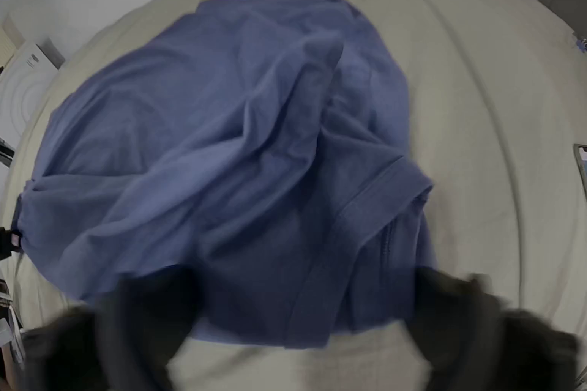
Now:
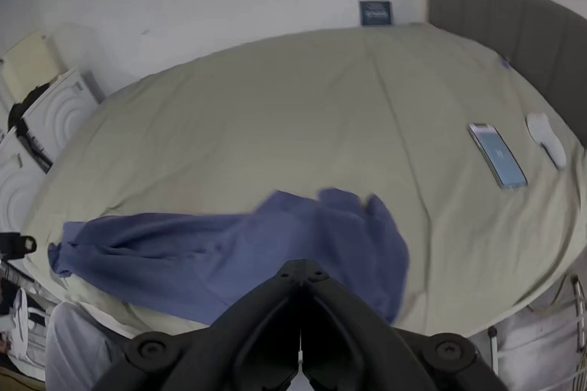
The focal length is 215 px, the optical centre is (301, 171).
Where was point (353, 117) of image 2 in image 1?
[406, 93]
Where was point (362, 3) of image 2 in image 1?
out of view
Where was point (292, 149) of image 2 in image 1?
hidden
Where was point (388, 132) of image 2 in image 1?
[484, 148]
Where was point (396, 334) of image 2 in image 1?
on the gripper
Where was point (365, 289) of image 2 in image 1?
out of view
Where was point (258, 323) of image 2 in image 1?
on the gripper
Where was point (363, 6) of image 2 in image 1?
out of view
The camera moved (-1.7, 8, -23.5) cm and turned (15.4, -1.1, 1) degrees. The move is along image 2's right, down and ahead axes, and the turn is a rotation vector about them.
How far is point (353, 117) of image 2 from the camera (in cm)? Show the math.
In image 1: (406, 93)
Lens distortion: too large to triangulate
Estimated depth ≈ 38.7 cm
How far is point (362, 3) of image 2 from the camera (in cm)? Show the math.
In image 1: out of view, so can't triangulate
Estimated depth ≈ 86.7 cm
